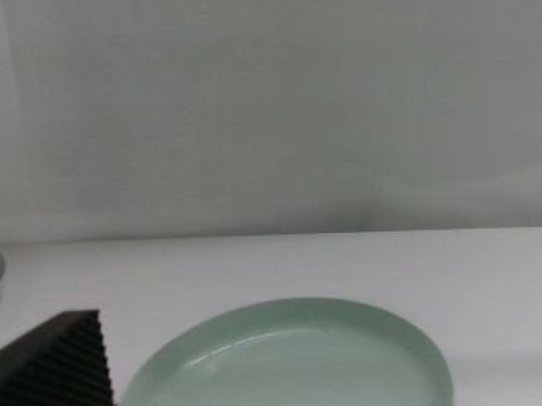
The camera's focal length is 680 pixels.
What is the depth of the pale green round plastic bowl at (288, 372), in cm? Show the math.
Real size ≈ 18.3 cm
Edges: (140, 370), (447, 370)
Size in the image = 447 − 140 = 307 px
Distance from the camera = focal length × real size ÷ size in the image = 680 × 18.3 ÷ 307 = 40.5 cm
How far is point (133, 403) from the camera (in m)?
0.39
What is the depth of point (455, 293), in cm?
51.0
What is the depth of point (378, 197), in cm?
62.0
